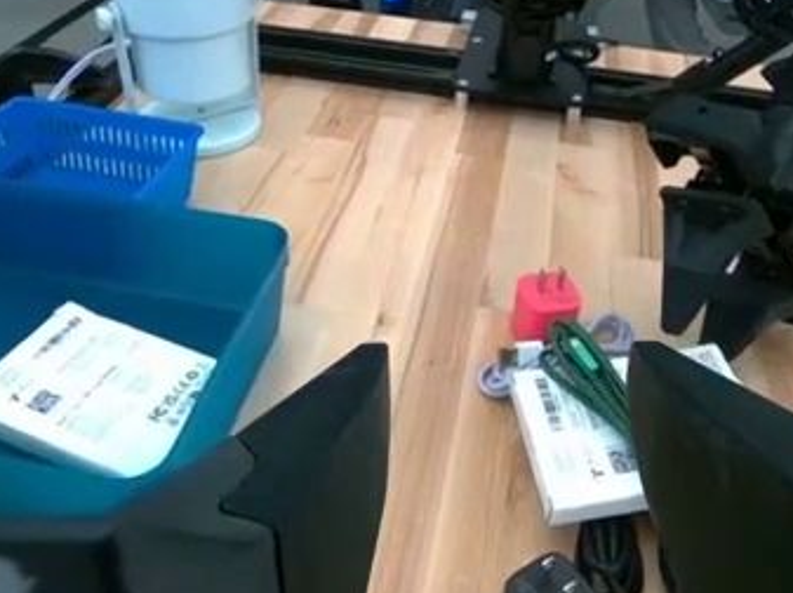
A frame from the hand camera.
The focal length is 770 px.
1. How far do the fingertips need to slide left or right to match up with the red plug?
Right by 4.9 centimeters
2. Please estimate how far the red plug lies ahead of the gripper tips along its pointing axis.
31.9 centimeters
